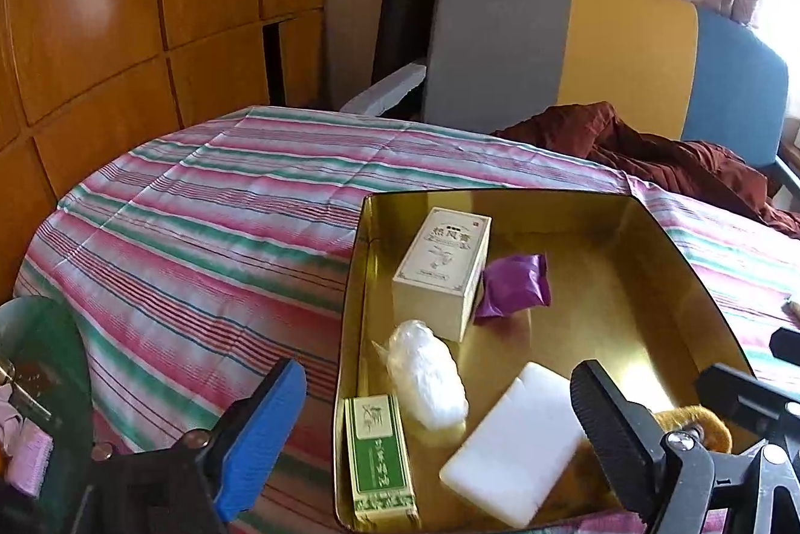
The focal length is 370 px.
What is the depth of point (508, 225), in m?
0.371
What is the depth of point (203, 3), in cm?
63.7
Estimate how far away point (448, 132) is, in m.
0.566
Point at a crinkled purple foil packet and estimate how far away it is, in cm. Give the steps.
Pixel: (514, 286)
Opposite edges: (502, 257), (515, 314)
Apparent span = sqrt((515 - 502)**2 + (314 - 257)**2) = 58 px
Real span ~ 4.7 cm
Distance = focal length * real span / apparent span = 370 * 4.7 / 58 = 30.0 cm
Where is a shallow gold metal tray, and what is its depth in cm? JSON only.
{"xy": [668, 252], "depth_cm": 29.6}
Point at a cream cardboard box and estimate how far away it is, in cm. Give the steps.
Pixel: (441, 272)
Opposite edges: (401, 260), (478, 281)
Apparent span = sqrt((478 - 401)**2 + (281 - 260)**2) = 80 px
Real span ~ 5.7 cm
Distance = focal length * real span / apparent span = 370 * 5.7 / 80 = 26.4 cm
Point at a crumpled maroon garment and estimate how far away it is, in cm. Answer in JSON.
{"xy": [650, 149], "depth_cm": 58.9}
